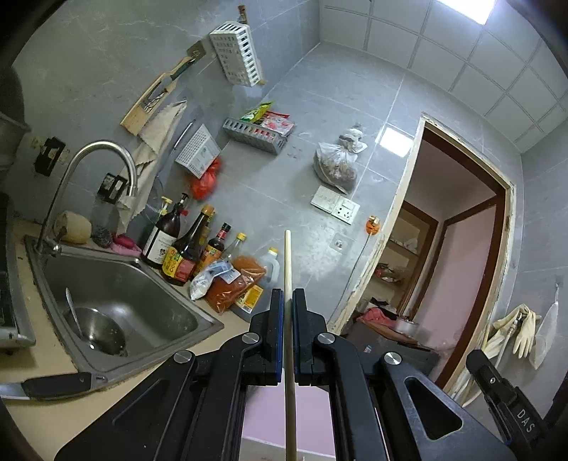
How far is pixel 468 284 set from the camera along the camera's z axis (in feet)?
3.535

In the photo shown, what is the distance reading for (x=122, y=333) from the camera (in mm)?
363

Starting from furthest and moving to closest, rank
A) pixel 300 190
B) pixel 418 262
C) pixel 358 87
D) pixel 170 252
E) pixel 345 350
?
pixel 418 262 > pixel 358 87 > pixel 300 190 > pixel 170 252 > pixel 345 350

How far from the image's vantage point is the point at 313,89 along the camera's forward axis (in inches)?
35.51

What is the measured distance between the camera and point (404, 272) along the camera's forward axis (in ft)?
6.505

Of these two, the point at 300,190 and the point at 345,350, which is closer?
the point at 345,350

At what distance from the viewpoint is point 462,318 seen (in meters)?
0.972

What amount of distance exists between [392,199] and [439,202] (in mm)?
1715

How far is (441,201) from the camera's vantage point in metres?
1.909

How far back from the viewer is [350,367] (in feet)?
0.202

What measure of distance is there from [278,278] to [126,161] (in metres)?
0.596

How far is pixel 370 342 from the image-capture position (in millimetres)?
1128

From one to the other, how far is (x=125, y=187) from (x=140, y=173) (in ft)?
0.193

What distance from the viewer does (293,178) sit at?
82.4 centimetres

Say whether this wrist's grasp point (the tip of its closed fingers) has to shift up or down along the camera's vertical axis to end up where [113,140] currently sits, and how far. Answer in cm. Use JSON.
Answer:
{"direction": "up", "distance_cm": 29.0}

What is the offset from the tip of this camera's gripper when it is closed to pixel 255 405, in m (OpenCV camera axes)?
(-0.048, 0.232, 0.141)

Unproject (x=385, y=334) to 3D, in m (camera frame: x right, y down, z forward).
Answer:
(0.593, 0.562, 1.101)

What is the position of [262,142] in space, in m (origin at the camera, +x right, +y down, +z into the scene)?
(-0.086, -0.371, 0.777)

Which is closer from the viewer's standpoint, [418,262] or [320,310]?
[320,310]

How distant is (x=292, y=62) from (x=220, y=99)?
0.583 metres

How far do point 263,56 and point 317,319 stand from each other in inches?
41.09

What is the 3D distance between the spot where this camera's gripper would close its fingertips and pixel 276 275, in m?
0.576

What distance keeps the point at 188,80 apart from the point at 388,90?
3.223ft

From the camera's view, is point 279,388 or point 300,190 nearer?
point 279,388

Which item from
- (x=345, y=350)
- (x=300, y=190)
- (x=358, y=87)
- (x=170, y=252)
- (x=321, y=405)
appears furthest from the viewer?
(x=358, y=87)

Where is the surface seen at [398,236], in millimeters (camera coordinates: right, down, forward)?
(1193, -28, 2071)

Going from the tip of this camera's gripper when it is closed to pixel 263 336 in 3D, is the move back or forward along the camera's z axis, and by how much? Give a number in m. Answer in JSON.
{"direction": "back", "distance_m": 0.050}
